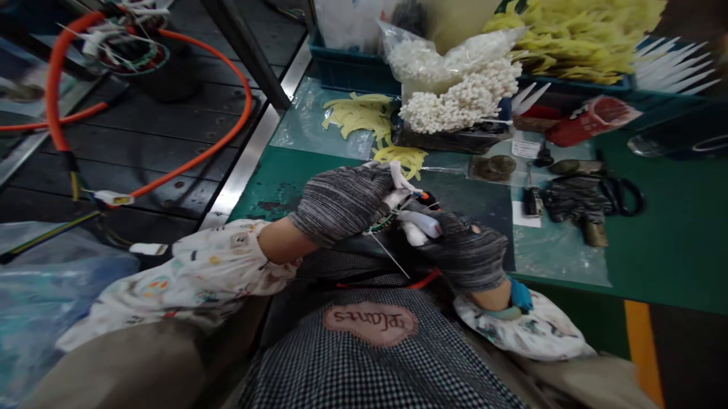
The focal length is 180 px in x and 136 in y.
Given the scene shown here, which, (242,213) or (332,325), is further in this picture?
(242,213)

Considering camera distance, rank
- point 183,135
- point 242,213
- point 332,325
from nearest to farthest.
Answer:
1. point 332,325
2. point 242,213
3. point 183,135

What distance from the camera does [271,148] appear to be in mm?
358

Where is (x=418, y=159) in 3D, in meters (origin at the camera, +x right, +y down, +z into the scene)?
(0.114, -0.123, 0.356)

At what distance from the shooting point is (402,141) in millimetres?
347

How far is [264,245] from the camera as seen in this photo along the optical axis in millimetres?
175

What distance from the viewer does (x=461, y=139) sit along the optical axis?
0.340 m

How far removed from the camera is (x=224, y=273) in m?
0.161

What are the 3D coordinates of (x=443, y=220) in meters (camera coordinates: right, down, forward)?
(0.089, 0.022, 0.193)

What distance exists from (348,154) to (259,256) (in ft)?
0.921

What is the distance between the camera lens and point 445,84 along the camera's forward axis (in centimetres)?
24.6

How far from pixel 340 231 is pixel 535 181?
0.404m

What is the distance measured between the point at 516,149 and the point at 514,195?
0.134m

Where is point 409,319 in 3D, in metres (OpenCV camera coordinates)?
(0.064, 0.201, 0.236)

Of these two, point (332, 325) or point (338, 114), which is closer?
point (332, 325)

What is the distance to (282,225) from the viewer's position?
0.183 metres

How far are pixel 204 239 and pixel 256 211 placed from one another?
14.4 cm

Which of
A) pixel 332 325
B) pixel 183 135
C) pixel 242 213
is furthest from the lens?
pixel 183 135

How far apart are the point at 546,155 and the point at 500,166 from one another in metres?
0.097

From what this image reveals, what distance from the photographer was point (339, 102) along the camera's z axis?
392 millimetres

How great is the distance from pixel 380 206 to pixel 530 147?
419mm

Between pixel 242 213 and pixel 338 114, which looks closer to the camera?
pixel 242 213

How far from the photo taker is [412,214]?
0.231 metres
